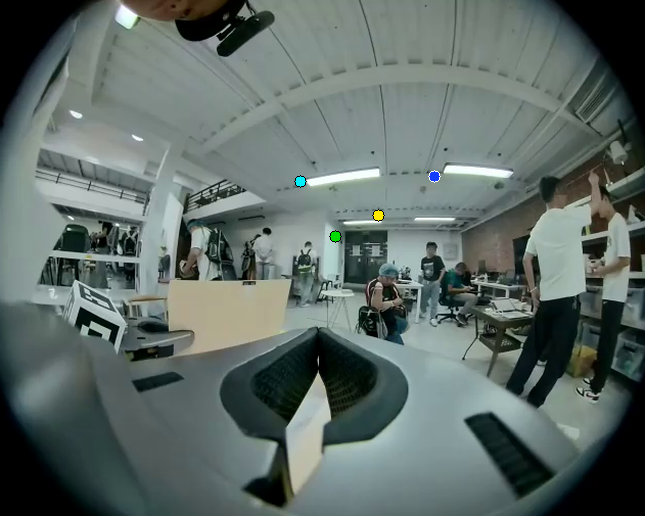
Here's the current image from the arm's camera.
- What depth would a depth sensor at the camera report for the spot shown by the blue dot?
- Approximately 242cm.
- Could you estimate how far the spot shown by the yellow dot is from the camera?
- Approximately 459cm.
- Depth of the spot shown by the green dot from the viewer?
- Approximately 514cm.
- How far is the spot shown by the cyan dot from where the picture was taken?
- Approximately 319cm.
